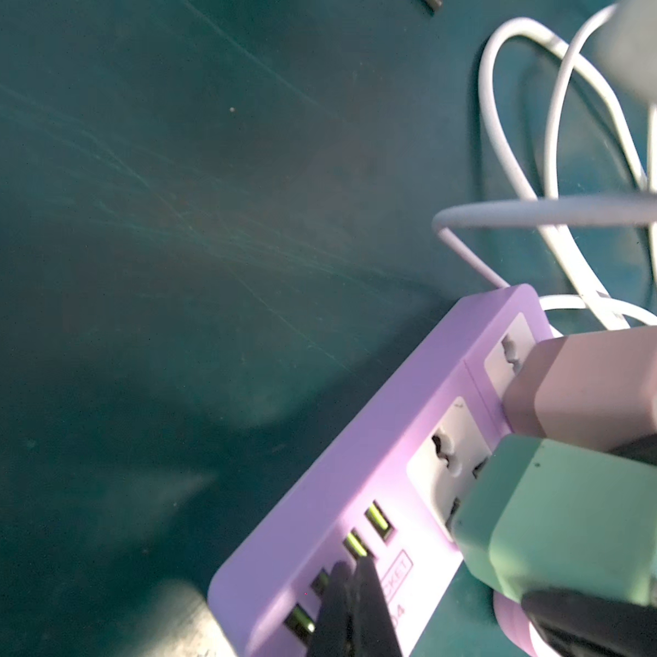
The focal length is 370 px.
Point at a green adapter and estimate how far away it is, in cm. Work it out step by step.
Location: (565, 516)
Opposite edges: (552, 587), (586, 449)
Size in the image = sqrt((586 - 552)^2 + (587 - 449)^2) = 142 px
True size ≈ 3.7 cm
Distance from the camera = focal length * true size / size in the image = 370 * 3.7 / 142 = 9.6 cm
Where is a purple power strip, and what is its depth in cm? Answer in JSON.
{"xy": [357, 473], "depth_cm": 10.6}
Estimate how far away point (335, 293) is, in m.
0.133
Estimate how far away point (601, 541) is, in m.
0.092
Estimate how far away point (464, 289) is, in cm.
17.3
